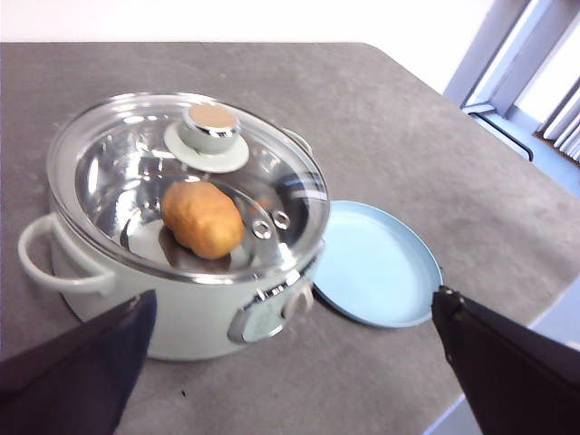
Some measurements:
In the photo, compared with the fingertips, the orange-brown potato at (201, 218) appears higher.
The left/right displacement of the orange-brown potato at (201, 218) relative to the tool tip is 3 in left.
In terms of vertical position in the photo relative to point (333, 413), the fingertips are further up.
